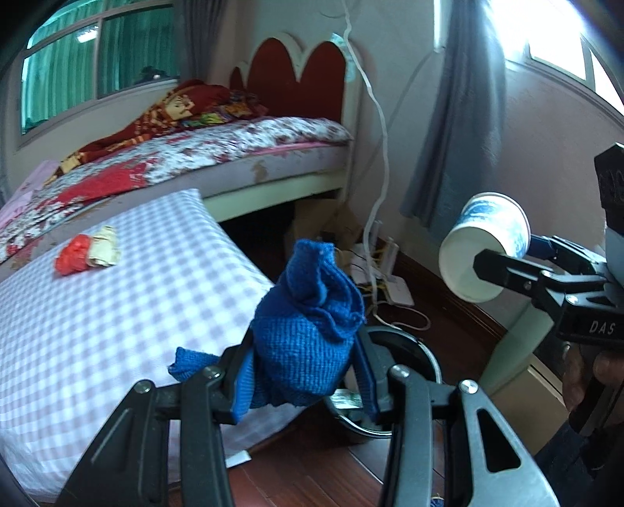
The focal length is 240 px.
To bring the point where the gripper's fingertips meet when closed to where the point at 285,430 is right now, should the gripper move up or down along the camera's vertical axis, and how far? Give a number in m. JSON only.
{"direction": "down", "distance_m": 0.319}

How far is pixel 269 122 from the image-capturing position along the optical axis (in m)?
0.748

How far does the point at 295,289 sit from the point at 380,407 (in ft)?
0.172

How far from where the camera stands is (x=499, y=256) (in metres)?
0.098

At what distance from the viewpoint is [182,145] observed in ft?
2.113

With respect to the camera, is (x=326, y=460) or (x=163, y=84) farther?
(x=163, y=84)

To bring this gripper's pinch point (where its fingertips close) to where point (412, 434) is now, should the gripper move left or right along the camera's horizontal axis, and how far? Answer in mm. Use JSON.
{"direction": "right", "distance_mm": 28}

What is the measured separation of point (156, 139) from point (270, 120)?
684 millimetres

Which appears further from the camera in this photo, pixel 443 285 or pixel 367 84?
pixel 443 285

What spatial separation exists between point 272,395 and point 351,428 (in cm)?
31.5

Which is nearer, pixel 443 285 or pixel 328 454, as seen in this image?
pixel 328 454

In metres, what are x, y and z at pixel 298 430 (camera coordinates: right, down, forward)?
(-0.017, 0.416, 0.501)

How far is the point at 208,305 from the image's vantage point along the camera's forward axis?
0.846 ft

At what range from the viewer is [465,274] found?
0.402ft

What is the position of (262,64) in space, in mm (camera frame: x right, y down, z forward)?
(-273, -1301, 1112)

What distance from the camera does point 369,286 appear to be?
2.910ft

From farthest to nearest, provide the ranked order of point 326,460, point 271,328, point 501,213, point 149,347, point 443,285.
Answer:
point 443,285, point 326,460, point 149,347, point 501,213, point 271,328

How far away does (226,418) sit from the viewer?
0.060 m

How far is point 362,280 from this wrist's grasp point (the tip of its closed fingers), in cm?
80.9

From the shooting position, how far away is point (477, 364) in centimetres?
63.1

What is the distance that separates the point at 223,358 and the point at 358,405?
0.520 m

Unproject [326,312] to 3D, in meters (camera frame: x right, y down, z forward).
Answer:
(0.008, 0.017, 0.089)

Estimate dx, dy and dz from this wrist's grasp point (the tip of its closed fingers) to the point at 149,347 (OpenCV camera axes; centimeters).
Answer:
(-16.8, 5.3, 7.7)

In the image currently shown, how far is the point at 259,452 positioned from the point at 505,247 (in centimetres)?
62.4

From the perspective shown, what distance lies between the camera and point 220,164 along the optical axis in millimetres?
636

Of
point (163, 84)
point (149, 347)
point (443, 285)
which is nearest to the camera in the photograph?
point (149, 347)

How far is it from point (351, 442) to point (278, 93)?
1.607m
